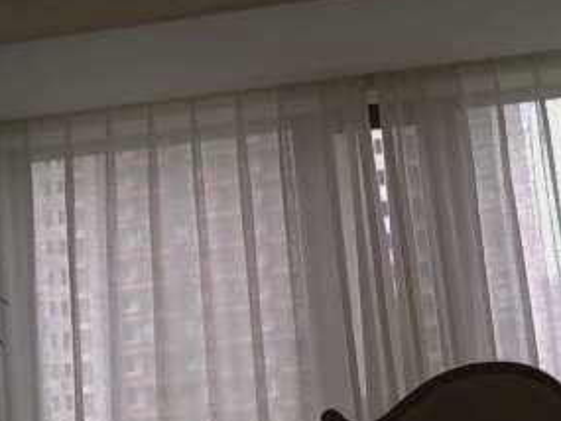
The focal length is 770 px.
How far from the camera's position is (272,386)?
10.075ft

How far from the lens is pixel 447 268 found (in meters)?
3.113

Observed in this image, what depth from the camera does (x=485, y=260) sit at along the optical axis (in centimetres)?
309.9

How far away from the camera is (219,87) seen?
3.222 m

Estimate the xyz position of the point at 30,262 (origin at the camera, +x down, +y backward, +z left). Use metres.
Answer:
(0.231, -3.351, 1.075)

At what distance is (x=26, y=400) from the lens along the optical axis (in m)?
3.214

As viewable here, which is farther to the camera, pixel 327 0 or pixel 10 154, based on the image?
pixel 10 154

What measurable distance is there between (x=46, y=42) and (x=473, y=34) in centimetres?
148.8

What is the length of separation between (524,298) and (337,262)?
0.763 meters

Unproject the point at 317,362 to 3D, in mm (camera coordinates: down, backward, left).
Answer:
(619, -3071, -153)

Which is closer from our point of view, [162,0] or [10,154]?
[162,0]

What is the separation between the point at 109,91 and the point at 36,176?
1.890 feet

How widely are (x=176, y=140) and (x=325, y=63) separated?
74.8 cm

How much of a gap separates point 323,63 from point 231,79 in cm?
37.8

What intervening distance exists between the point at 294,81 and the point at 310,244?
67.3 cm

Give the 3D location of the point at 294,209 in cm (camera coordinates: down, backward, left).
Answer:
(0.3, -323.7, -6.0)

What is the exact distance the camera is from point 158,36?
2650 mm

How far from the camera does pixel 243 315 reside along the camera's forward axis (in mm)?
3157

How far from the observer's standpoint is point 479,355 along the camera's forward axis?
2990mm

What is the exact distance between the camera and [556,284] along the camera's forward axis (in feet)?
9.958
